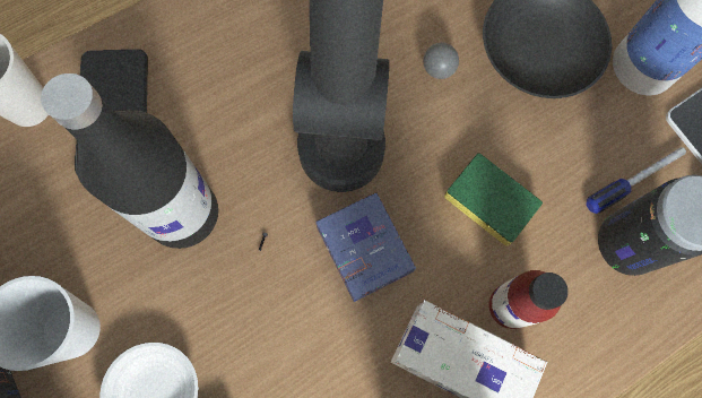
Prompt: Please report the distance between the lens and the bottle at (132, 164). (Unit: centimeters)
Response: 48.6

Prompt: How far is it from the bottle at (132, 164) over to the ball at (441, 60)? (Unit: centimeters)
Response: 35.9

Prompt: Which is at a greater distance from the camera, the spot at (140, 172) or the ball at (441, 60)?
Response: ball at (441, 60)

